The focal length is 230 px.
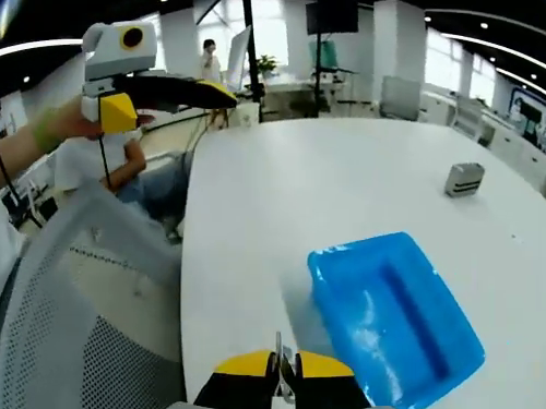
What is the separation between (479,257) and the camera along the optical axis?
242 millimetres

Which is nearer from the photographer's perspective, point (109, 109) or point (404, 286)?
point (109, 109)

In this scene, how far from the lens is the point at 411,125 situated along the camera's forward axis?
778 millimetres

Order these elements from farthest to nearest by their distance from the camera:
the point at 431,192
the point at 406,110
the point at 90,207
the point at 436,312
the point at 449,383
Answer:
the point at 406,110, the point at 431,192, the point at 90,207, the point at 436,312, the point at 449,383

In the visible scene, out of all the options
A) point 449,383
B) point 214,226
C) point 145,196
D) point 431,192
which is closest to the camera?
point 449,383

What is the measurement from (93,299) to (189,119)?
437.7cm

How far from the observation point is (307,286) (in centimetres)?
23.9

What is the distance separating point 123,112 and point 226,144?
478mm

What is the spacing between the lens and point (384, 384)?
138 mm

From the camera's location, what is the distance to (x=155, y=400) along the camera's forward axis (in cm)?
13.4

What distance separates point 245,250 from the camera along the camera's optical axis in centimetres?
28.8

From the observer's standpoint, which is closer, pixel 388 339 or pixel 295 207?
pixel 388 339

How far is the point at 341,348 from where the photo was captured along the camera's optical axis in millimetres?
155

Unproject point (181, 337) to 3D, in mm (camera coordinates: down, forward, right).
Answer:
(132, 194, -96)

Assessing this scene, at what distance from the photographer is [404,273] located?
0.218 meters

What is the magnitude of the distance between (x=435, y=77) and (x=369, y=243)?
18.174 feet

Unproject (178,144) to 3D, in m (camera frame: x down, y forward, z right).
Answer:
(-0.829, 2.814, -1.240)

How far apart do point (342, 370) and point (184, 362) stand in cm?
17.4

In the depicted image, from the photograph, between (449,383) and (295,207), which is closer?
(449,383)

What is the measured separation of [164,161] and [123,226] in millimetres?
929

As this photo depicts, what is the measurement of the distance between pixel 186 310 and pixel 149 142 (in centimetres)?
368.7

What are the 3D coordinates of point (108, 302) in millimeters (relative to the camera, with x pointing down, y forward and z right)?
(86, 165, -160)

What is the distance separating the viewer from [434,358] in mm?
145
